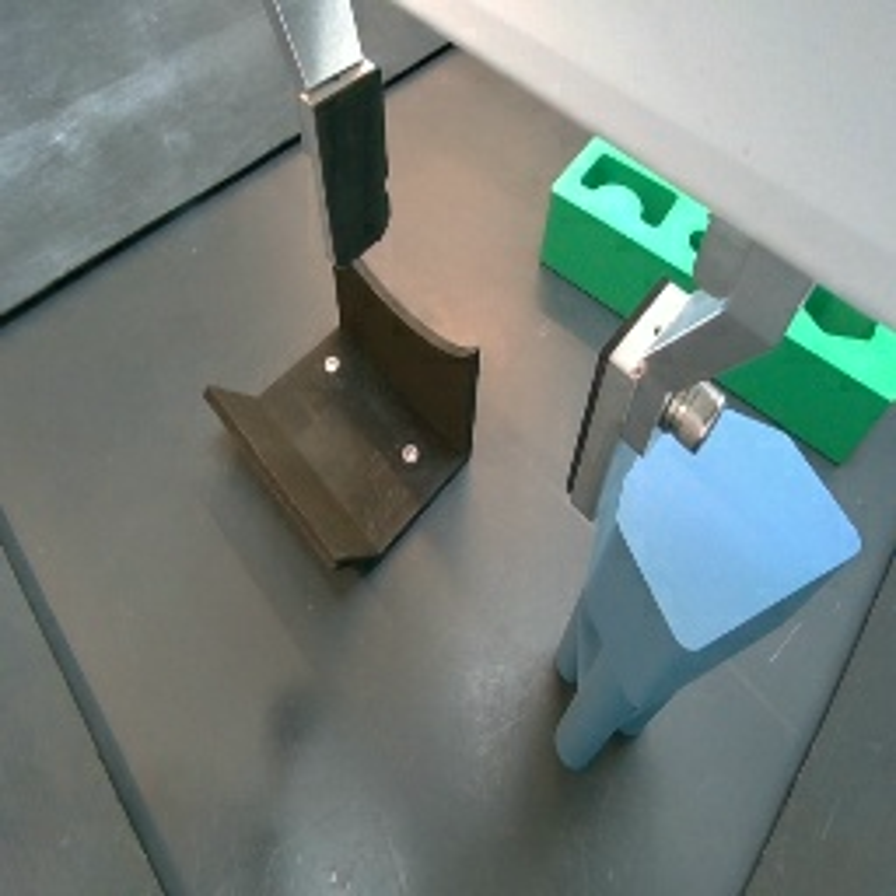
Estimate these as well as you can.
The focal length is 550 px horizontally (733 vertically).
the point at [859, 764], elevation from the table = 2.4 cm
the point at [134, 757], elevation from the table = 0.0 cm
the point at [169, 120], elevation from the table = 3.8 cm
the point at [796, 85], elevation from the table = 25.3 cm
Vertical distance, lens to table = 28.3 cm
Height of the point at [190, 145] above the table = 2.5 cm
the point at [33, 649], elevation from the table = 1.5 cm
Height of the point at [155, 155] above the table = 2.9 cm
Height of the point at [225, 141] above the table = 1.9 cm
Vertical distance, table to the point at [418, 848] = 0.0 cm
